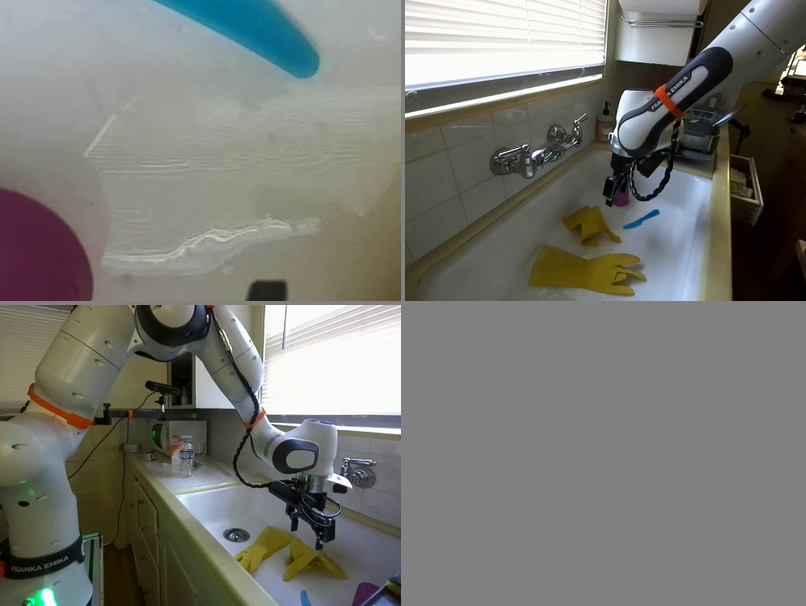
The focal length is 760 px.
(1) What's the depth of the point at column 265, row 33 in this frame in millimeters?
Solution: 268 millimeters
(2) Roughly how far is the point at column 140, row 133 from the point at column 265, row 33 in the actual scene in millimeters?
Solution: 59 millimeters
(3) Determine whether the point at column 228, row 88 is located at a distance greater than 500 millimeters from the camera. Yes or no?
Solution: no
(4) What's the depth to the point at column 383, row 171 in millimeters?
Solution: 284 millimeters
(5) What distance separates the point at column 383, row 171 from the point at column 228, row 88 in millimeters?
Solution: 66 millimeters
